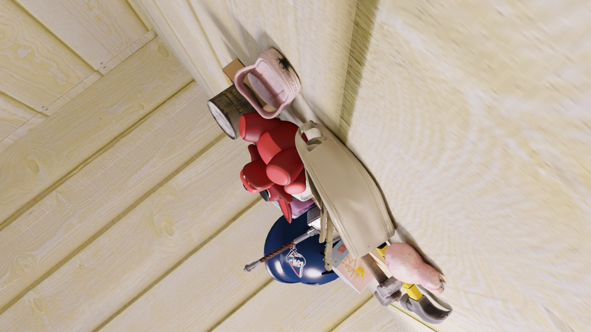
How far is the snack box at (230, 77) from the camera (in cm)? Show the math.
Endpoints: (232, 60), (267, 111)
Real size ≈ 13.2 cm
Apparent size = √((267 − 232)² + (111 − 60)²) = 62 px
Focal length ≈ 420 px
Depth = focal length × real size / apparent size = 420 × 13.2 / 62 = 89.4 cm
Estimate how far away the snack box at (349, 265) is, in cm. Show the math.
Endpoints: (332, 248), (368, 283)
Real size ≈ 12.5 cm
Apparent size = √((368 − 332)² + (283 − 248)²) = 50 px
Depth = focal length × real size / apparent size = 420 × 12.5 / 50 = 105.0 cm
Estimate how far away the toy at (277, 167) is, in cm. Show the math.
Endpoints: (286, 120), (288, 221)
Real size ≈ 18.7 cm
Apparent size = √((288 − 286)² + (221 − 120)²) = 101 px
Depth = focal length × real size / apparent size = 420 × 18.7 / 101 = 77.8 cm
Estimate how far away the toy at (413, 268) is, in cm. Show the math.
Endpoints: (387, 246), (438, 294)
Real size ≈ 11.4 cm
Apparent size = √((438 − 387)² + (294 − 246)²) = 70 px
Depth = focal length × real size / apparent size = 420 × 11.4 / 70 = 68.4 cm
